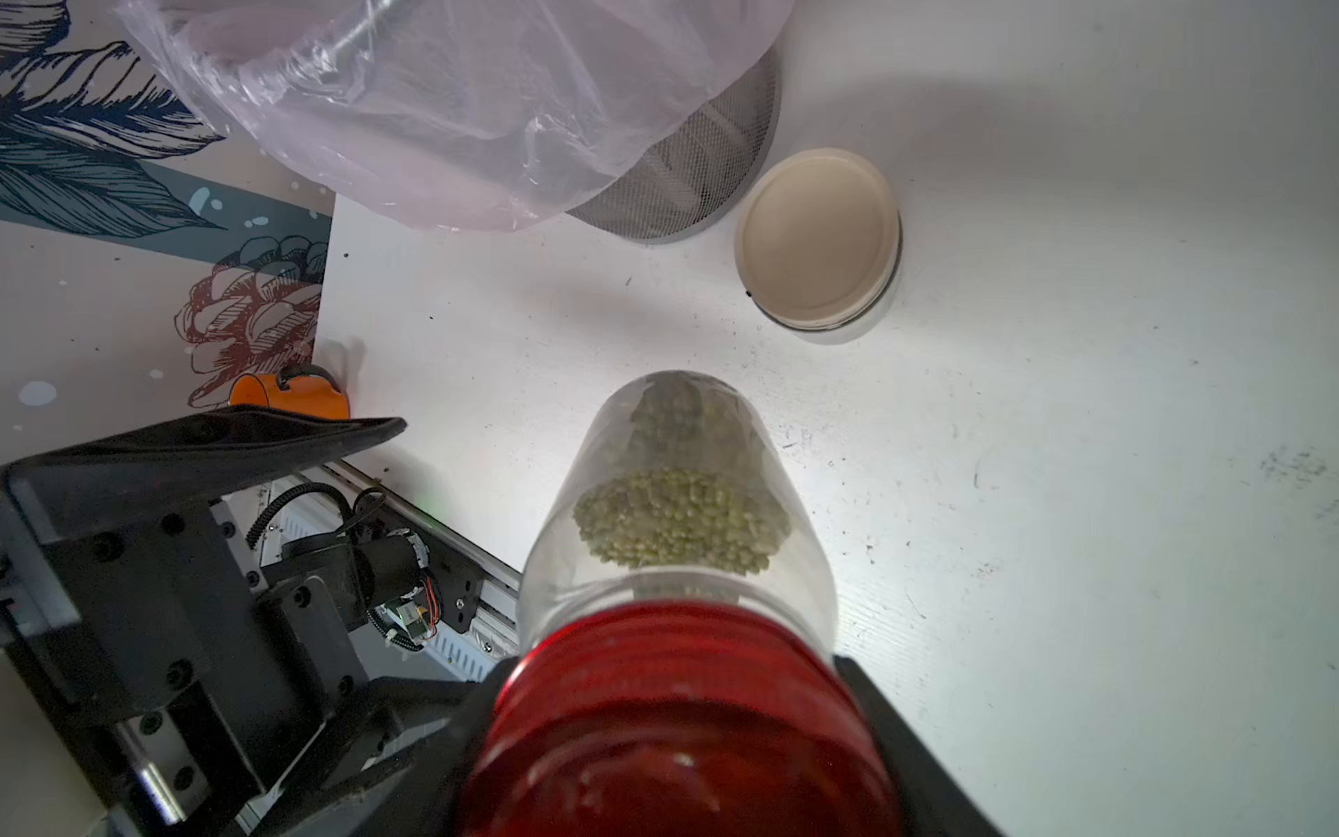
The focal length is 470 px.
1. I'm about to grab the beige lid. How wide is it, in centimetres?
roughly 7.8 cm
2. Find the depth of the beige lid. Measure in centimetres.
roughly 23.4 cm
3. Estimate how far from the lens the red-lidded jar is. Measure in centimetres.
roughly 5.7 cm
